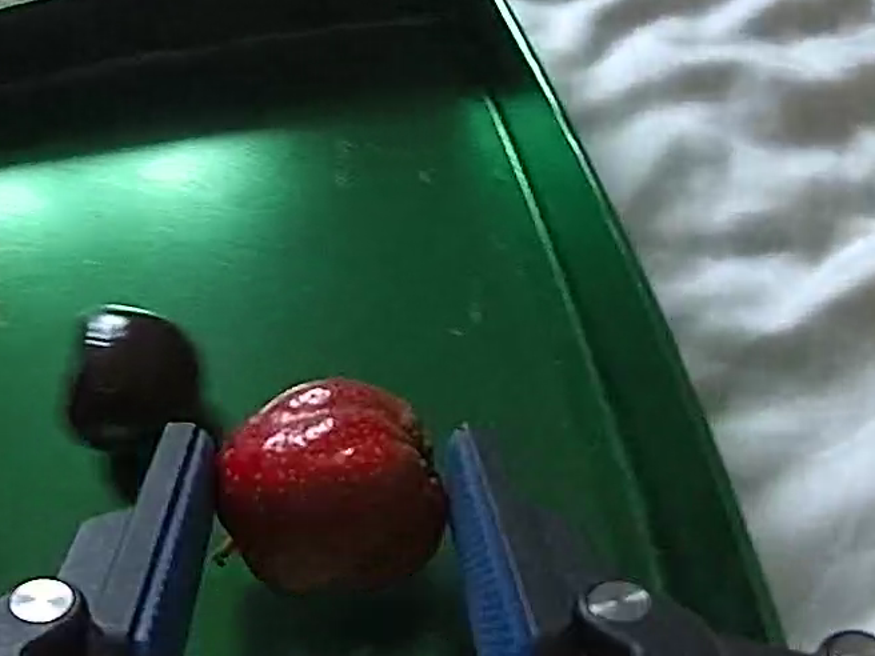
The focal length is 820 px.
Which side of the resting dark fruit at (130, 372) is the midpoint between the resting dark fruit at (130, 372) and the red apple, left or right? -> right
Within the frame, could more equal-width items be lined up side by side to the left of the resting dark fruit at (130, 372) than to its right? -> no
